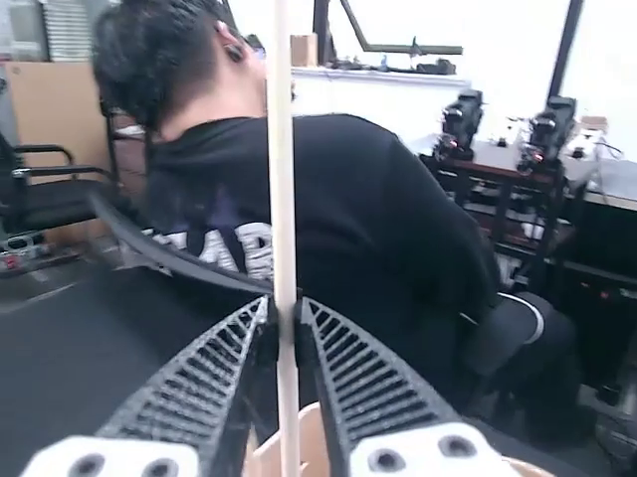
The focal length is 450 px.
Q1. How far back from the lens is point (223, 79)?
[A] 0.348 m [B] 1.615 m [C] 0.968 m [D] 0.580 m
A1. [D] 0.580 m

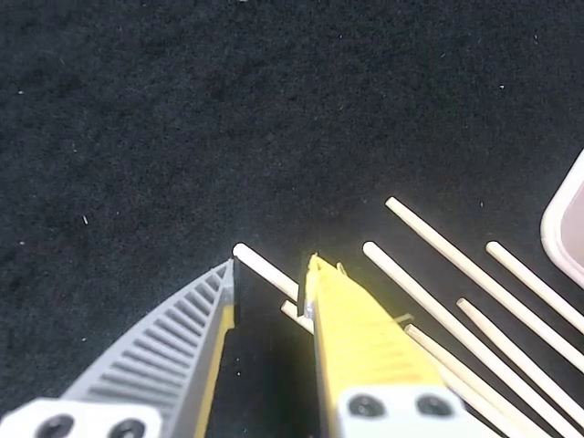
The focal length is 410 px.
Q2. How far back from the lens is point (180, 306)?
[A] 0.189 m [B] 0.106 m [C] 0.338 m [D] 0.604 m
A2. [B] 0.106 m

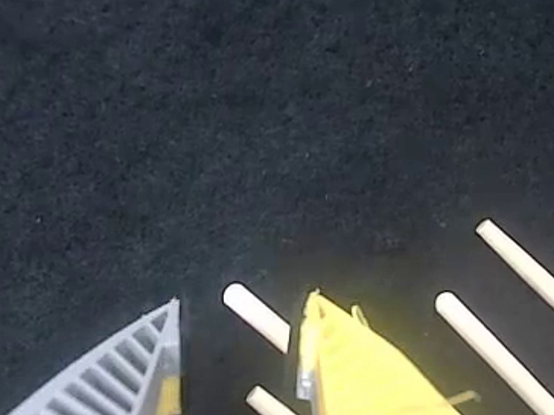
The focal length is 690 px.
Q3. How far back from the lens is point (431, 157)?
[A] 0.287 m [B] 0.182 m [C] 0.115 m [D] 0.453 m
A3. [B] 0.182 m

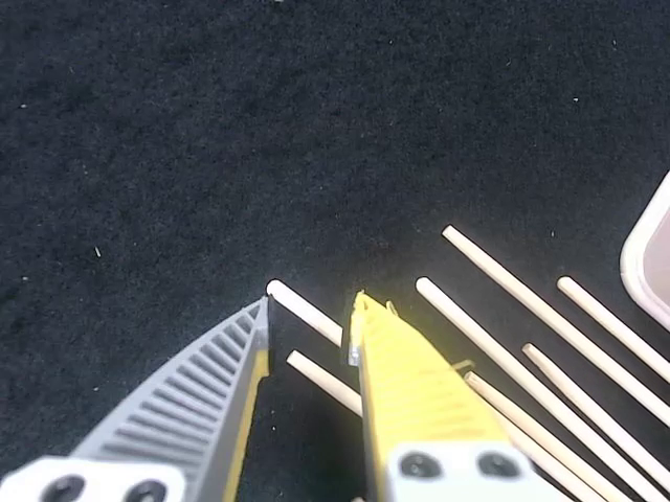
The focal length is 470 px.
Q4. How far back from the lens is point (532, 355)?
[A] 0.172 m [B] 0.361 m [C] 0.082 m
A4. [A] 0.172 m

